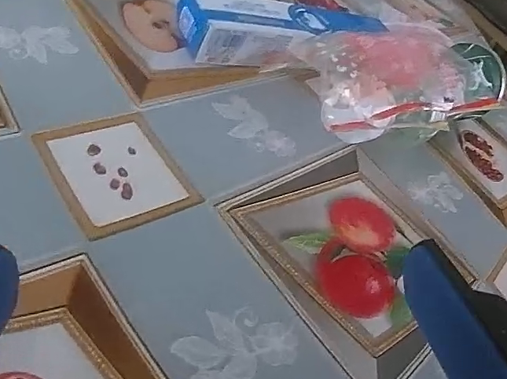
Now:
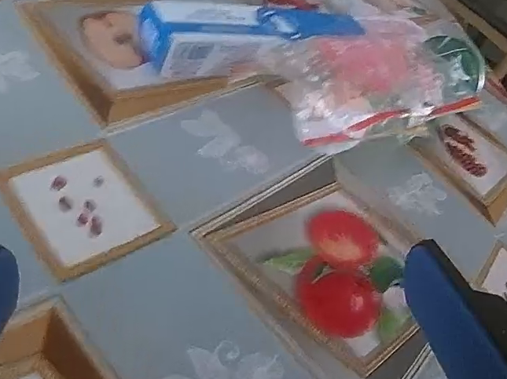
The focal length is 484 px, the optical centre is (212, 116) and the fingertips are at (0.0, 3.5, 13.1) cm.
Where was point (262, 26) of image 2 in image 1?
[294, 21]
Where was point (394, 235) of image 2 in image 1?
[410, 226]
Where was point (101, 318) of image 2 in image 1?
[125, 277]
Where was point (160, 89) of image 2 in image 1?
[194, 73]
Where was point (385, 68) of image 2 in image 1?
[410, 65]
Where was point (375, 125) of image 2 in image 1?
[398, 115]
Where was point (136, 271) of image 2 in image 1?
[162, 236]
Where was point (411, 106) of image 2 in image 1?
[432, 101]
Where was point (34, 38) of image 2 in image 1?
[75, 17]
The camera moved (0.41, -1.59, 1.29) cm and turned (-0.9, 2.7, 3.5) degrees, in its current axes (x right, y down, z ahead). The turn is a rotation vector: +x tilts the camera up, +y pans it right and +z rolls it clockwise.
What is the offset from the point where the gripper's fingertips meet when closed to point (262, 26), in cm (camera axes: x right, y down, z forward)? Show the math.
Same point in image 1: (294, 21)
Lens distortion: too large to triangulate
Depth by eye ≈ 35.1 cm
Right of the camera = (x - centre x) · depth / focal length = (262 - 212) · 35.1 / 484 = 3.6 cm
Down from the camera = (y - centre y) · depth / focal length = (26 - 116) · 35.1 / 484 = -6.5 cm
Offset = (right, down, depth) - fingertips = (3.6, -6.5, 35.1) - (0.0, 3.5, 13.1) = (3.6, -10.0, 22.0) cm
Between the fingers? no
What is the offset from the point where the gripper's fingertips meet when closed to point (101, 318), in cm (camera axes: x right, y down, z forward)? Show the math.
Same point in image 1: (125, 277)
Lens distortion: too large to triangulate
Depth by eye ≈ 18.7 cm
Right of the camera ≈ -4.7 cm
Down from the camera ≈ 8.5 cm
Offset = (right, down, depth) - fingertips = (-4.7, 8.5, 18.7) - (0.0, 3.5, 13.1) = (-4.7, 5.0, 5.6) cm
Between the fingers? no
